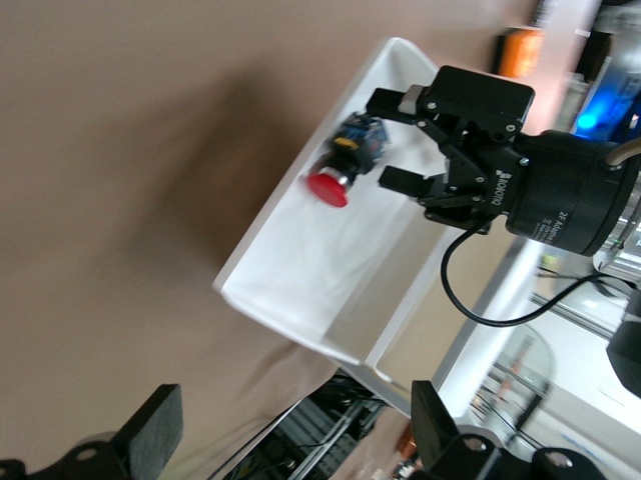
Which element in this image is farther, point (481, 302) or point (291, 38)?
point (291, 38)

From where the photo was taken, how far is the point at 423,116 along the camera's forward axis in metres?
0.279

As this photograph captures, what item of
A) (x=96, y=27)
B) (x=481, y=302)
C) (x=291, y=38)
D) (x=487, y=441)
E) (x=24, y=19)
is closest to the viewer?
(x=487, y=441)

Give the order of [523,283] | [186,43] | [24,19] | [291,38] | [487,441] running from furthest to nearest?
[523,283] > [291,38] > [186,43] > [24,19] > [487,441]

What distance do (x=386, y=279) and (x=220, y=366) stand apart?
0.304 m

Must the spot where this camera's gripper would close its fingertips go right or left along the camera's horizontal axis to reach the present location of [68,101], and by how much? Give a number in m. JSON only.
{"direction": "left", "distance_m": 0.186}

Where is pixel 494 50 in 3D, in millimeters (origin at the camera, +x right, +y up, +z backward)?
(365, 415, -823)

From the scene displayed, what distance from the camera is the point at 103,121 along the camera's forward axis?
0.321 m

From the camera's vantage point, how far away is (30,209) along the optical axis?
0.309 m

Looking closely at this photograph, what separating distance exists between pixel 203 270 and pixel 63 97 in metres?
0.239

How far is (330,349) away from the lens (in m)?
0.400

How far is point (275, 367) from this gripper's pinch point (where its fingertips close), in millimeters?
578

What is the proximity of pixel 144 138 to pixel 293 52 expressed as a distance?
195 millimetres

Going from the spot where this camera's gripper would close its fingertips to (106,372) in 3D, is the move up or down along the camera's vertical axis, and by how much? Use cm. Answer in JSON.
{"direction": "down", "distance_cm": 8.3}

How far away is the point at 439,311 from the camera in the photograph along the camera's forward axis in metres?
0.408

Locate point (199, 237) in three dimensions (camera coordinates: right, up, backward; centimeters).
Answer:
(-14.4, 0.8, -45.0)

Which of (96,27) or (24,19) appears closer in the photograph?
(24,19)

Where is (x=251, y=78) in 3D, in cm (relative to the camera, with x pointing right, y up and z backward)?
(-7.6, 17.6, -40.9)

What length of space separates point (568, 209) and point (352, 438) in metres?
1.362

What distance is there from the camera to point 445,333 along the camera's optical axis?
0.396 metres

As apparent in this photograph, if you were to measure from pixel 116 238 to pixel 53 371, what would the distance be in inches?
5.93

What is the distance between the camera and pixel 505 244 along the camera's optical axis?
1.323ft

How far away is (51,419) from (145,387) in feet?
0.338

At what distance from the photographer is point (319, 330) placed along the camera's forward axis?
44.4cm

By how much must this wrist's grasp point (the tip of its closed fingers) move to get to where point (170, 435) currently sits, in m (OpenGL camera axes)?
(-0.045, -0.007, 0.026)

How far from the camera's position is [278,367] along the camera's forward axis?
0.723m

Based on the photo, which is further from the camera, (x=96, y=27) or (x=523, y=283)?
(x=523, y=283)
